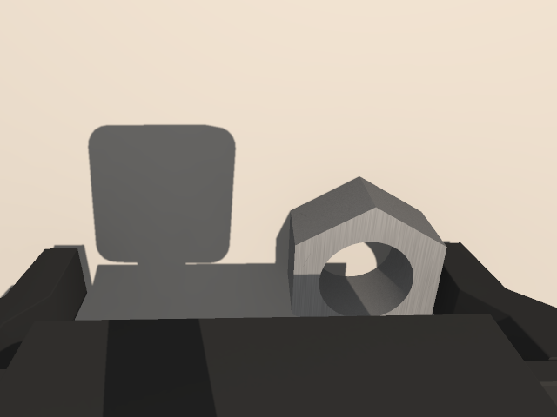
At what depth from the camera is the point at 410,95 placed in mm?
121

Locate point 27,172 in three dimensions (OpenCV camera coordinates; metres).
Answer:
(-0.073, -0.011, 0.126)

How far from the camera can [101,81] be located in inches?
4.56

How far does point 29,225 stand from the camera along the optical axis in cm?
13.4

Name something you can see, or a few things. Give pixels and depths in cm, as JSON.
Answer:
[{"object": "nut", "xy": [355, 223], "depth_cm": 11.4}]

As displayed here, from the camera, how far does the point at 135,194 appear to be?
131 millimetres

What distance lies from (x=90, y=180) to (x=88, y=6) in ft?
0.154

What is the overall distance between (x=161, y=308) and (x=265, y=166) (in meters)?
0.062

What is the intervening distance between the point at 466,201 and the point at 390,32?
0.054m

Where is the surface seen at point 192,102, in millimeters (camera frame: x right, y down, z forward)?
(-23, -28, 120)

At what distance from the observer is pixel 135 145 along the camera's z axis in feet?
0.407

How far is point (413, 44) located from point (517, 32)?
0.025 meters

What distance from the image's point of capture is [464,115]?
12.5 centimetres

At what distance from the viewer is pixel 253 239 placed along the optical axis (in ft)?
0.456

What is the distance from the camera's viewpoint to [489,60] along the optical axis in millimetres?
118

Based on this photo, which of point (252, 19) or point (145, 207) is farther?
point (145, 207)
